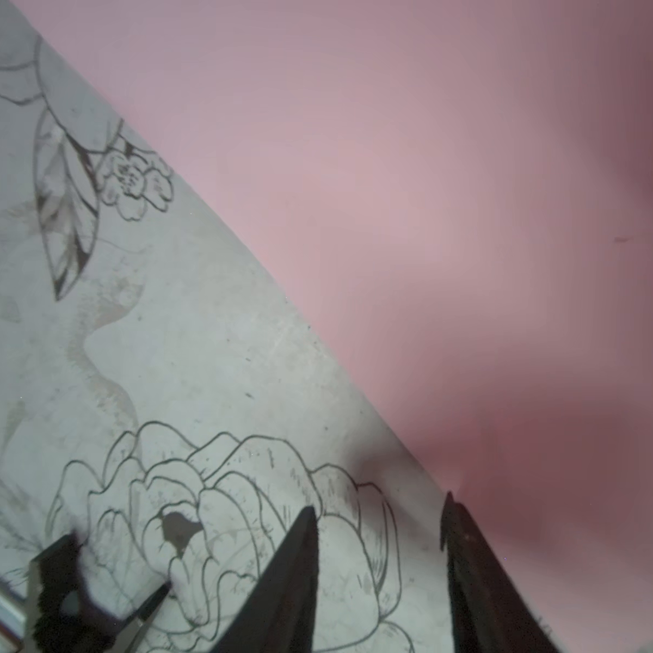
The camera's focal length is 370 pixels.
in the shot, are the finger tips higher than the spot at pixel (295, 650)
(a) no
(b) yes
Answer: b
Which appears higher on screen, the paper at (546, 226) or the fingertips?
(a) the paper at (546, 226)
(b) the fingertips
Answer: a
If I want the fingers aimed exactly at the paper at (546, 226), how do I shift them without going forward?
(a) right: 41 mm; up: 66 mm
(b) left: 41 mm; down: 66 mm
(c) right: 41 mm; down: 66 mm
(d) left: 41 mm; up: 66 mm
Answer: a
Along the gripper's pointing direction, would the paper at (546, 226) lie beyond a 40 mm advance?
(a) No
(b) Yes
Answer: a
